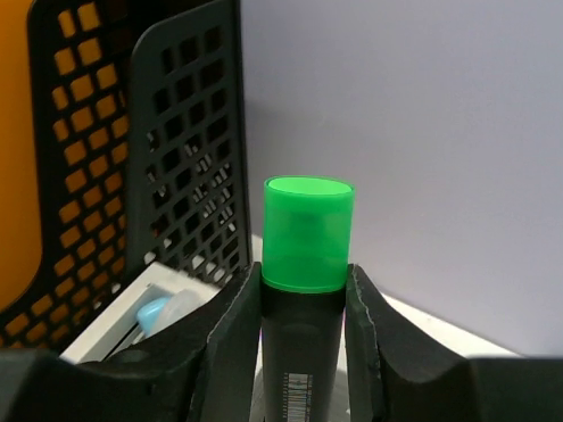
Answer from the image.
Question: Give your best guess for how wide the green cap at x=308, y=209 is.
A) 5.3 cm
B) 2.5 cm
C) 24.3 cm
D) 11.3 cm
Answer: B) 2.5 cm

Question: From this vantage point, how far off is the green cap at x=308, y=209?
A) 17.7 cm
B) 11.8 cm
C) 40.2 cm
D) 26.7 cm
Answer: B) 11.8 cm

